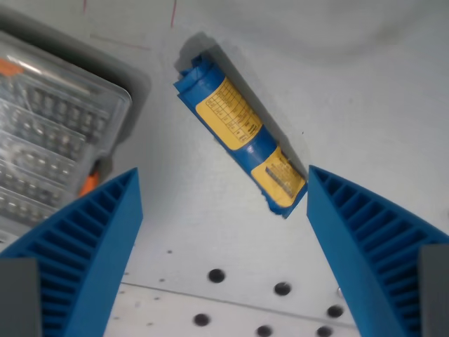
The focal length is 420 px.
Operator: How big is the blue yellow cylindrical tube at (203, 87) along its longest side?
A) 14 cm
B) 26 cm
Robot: A
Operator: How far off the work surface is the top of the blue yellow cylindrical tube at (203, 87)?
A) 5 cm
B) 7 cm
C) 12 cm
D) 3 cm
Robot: D
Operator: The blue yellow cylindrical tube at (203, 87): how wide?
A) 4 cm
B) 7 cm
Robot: A
